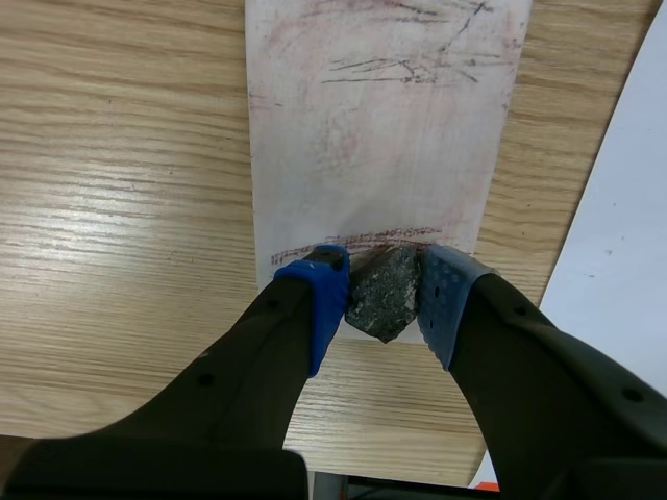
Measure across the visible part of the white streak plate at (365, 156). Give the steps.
Physical size ≈ 6.1 cm
Edges: (250, 144), (499, 144)
Apparent size = 499 - 250 = 249 px
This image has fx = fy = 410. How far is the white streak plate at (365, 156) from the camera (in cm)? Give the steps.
Depth = focal length · physical size / apparent size = 410 · 6.1 / 249 = 10.0 cm
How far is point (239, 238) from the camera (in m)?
0.128
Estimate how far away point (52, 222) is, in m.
0.129
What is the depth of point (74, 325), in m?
0.149
